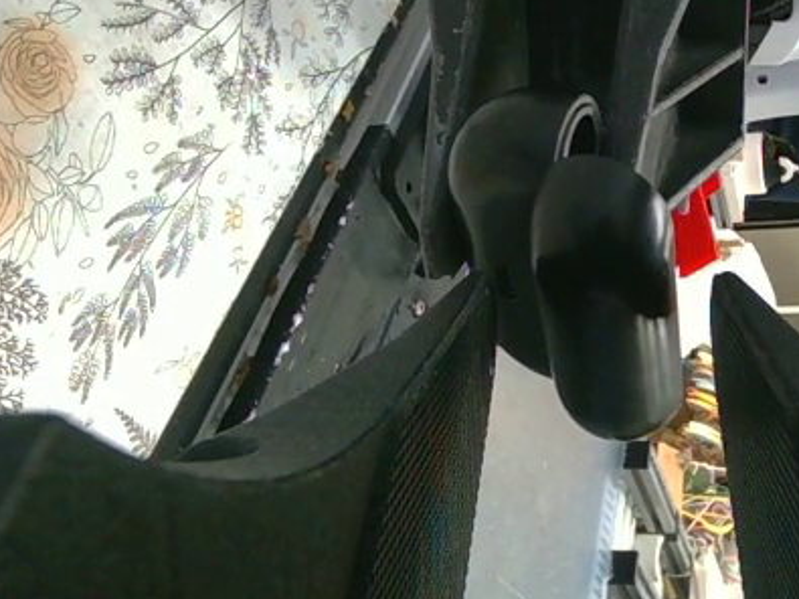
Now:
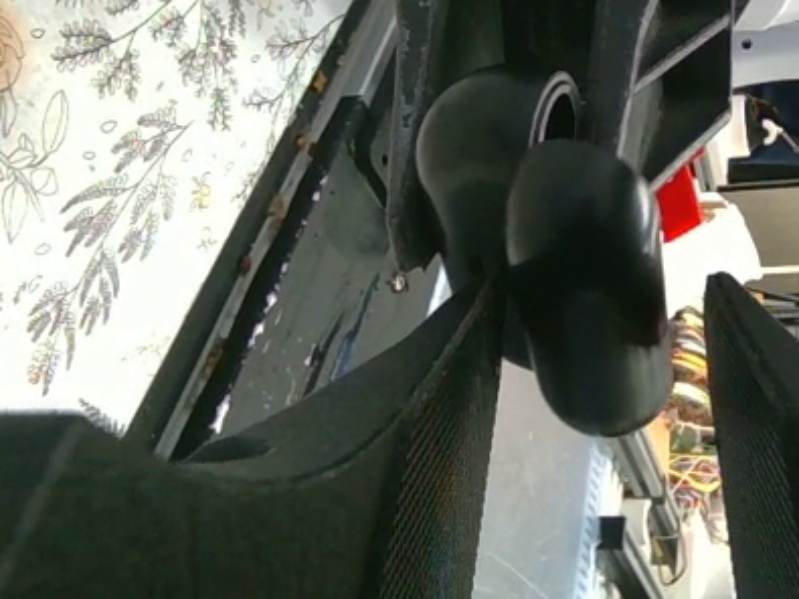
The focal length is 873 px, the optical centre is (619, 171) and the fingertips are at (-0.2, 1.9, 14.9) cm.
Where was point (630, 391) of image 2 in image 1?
[641, 391]
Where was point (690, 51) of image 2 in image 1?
[706, 80]
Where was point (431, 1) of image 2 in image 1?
[465, 28]
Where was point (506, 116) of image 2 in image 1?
[532, 134]
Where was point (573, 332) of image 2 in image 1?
[591, 338]
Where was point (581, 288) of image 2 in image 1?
[599, 294]
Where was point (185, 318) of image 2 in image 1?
[214, 335]
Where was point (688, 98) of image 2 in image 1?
[704, 126]
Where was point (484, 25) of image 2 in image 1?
[512, 52]
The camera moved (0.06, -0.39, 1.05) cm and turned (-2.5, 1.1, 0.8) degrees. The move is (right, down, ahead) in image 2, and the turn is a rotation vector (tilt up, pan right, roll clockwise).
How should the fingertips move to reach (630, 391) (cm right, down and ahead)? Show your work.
Same point in image 1: (641, 391)
Lens distortion: small
Without the rotation = (641, 391) rotated by (2.5, -1.1, -0.8) degrees = (627, 351)
Shift in y = 351 - 391 = -40 px
Pixels from centre = 351 - 171 = 180 px
Depth = (focal length · move down - pixels from centre · move ahead) / shift = (873 · (-0.39) - 180 · 1.05) / (-40) = (-340.47 - 189) / (-40) = -529.47 / (-40) = 13.2 cm
Right of the camera = (x - centre x) · depth / focal length = (630 - 619) · 13.2 / 873 = 0.2 cm
Down from the camera = (y - centre y) · depth / focal length = (391 - 171) · 13.2 / 873 = 3.3 cm
From the fingertips = (right, down, depth) - fingertips = (0.2, 3.3, 13.2) - (-0.2, 1.9, 14.9) = (0.4, 1.4, -1.7) cm
Between the fingers? yes
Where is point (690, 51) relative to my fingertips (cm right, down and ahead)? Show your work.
Same point in image 1: (706, 80)
Lens distortion: small, but there's too little parallax to triangulate reliably
Depth by eye ≈ 20.9 cm
Right of the camera = (x - centre x) · depth / focal length = (690 - 619) · 20.9 / 873 = 1.7 cm
Down from the camera = (y - centre y) · depth / focal length = (51 - 171) · 20.9 / 873 = -2.9 cm
From the fingertips = (right, down, depth) - fingertips = (1.7, -2.9, 20.9) - (-0.2, 1.9, 14.9) = (1.9, -4.8, 6.0) cm
Between the fingers? no
